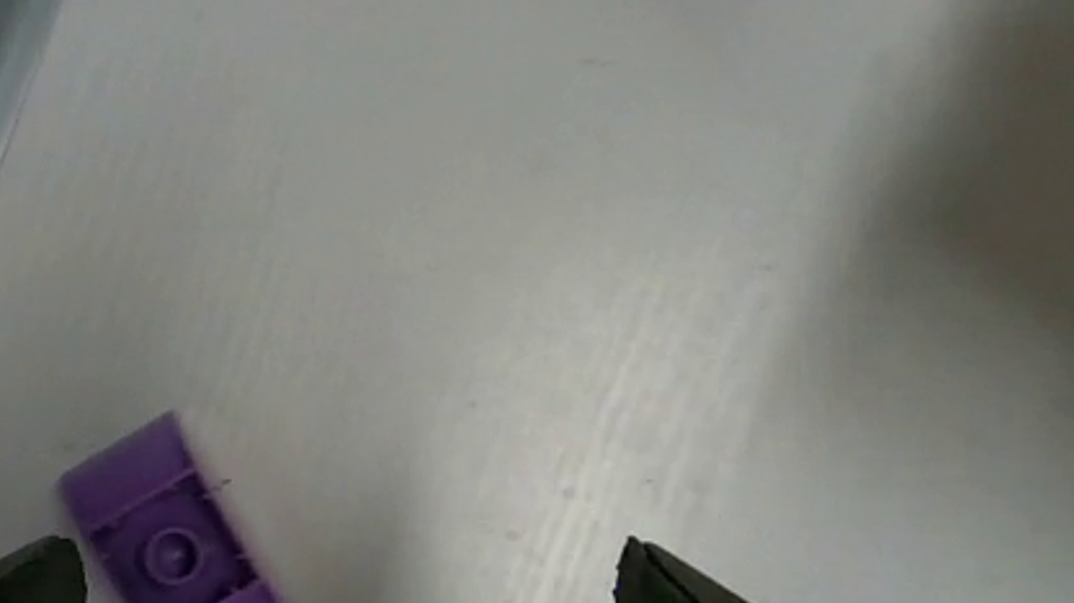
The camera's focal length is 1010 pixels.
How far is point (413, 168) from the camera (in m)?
0.257
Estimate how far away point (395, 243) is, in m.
0.256
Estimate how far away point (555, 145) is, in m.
0.259
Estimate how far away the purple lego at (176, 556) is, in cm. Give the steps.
Physical size ~ 2.9 cm
Endpoints: (116, 592), (227, 526)
Size in the image = sqrt((227 - 116)**2 + (592 - 526)**2) = 129 px
Distance = focal length * physical size / size in the image = 1010 * 2.9 / 129 = 22.7 cm
